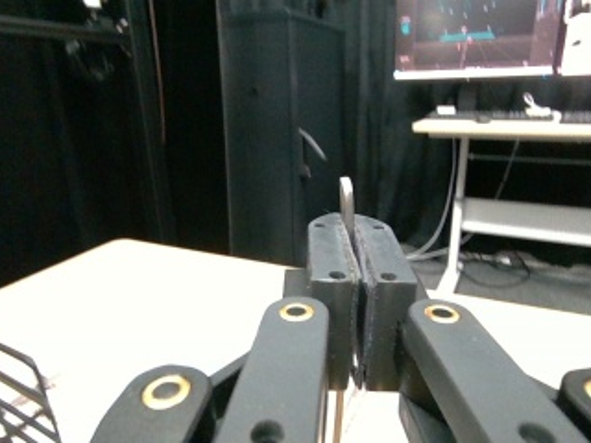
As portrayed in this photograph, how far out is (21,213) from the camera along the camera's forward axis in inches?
48.31

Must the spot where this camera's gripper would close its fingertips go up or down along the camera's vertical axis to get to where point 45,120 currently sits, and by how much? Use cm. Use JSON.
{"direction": "up", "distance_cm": 31.7}

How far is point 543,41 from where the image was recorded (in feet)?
4.63

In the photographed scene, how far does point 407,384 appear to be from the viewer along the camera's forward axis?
0.243ft

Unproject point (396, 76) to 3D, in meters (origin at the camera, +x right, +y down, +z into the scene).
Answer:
(0.430, -0.616, 1.686)

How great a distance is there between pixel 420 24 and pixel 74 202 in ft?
4.78

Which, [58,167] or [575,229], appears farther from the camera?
[575,229]

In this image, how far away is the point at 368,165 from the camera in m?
2.10

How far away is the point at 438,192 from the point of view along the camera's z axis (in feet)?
6.35

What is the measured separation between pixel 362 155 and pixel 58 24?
141.1 cm

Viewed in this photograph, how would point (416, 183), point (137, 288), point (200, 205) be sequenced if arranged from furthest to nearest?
1. point (416, 183)
2. point (200, 205)
3. point (137, 288)

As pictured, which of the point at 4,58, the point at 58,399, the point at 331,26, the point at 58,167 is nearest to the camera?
the point at 58,399

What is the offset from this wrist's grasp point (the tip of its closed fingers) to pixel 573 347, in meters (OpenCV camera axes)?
(0.261, 0.118, 0.270)

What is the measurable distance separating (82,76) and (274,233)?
2.920 ft

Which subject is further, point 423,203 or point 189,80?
point 423,203

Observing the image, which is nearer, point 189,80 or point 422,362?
point 422,362

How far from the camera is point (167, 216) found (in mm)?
1642

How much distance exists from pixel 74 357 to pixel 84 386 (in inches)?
2.15

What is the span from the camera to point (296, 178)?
161.7 centimetres

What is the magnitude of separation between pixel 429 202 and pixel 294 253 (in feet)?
2.48

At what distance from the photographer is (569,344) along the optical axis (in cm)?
38.8

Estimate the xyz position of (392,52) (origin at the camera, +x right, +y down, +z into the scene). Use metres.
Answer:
(0.466, -0.808, 1.896)

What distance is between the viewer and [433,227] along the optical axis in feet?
6.55

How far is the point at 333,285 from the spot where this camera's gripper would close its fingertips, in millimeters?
36

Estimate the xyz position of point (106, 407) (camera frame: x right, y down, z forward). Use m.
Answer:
(-0.164, 0.161, 0.354)

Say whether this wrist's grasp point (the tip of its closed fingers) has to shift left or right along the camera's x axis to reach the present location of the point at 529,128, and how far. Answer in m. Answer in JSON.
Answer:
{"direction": "right", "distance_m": 0.720}

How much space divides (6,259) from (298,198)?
0.99 m
